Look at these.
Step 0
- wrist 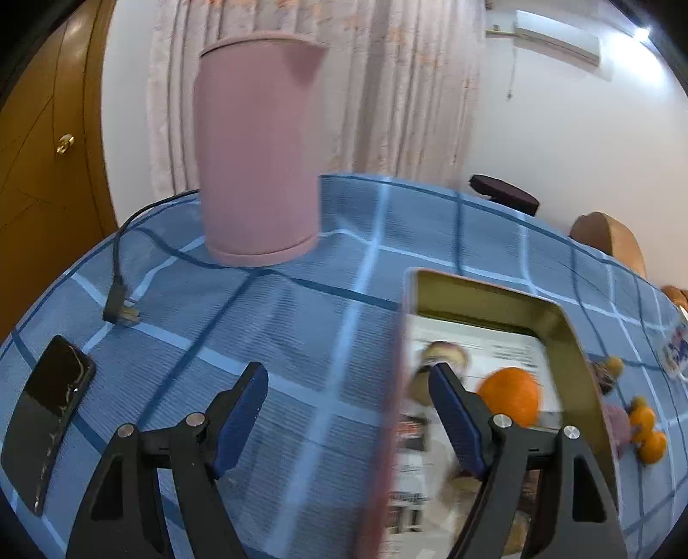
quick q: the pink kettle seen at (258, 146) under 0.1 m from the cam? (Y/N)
N

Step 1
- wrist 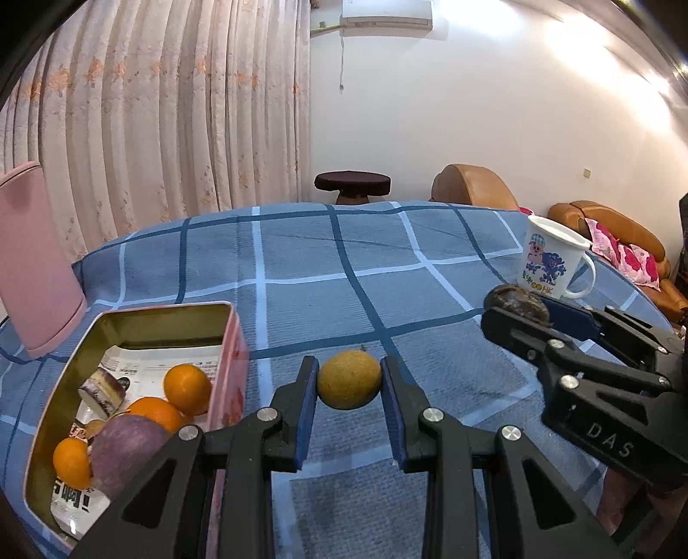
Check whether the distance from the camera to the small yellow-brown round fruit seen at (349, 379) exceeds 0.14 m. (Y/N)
N

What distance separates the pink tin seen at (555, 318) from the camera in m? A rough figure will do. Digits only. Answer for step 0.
0.19

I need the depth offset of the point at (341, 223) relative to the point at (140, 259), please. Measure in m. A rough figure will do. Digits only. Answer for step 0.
0.11

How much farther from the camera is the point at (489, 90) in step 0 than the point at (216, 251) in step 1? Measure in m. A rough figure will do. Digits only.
1.29

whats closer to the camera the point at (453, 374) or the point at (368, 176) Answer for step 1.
point at (453, 374)

